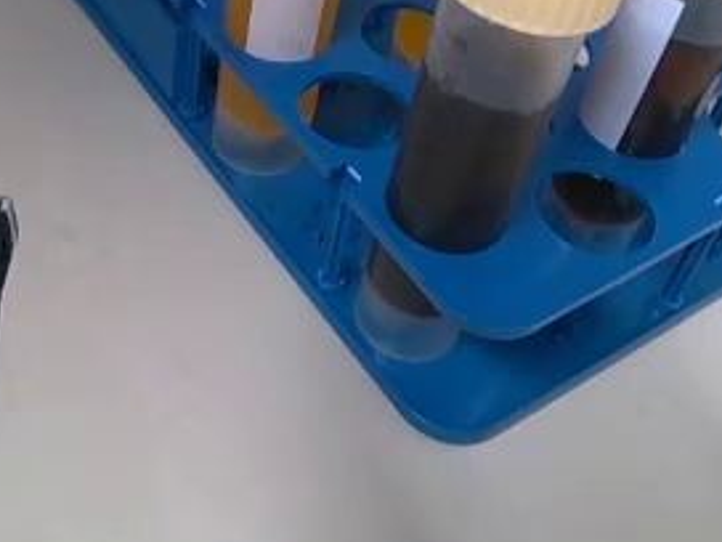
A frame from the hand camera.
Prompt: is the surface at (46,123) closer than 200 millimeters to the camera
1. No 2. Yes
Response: 1. No

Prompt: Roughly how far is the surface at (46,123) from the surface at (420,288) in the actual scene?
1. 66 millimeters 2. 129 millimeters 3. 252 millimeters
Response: 2. 129 millimeters

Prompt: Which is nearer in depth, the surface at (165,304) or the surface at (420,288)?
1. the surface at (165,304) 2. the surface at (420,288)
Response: 2. the surface at (420,288)

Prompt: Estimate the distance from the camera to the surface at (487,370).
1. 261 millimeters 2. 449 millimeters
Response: 1. 261 millimeters

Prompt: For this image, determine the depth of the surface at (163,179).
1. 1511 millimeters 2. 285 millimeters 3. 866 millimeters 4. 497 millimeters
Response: 2. 285 millimeters

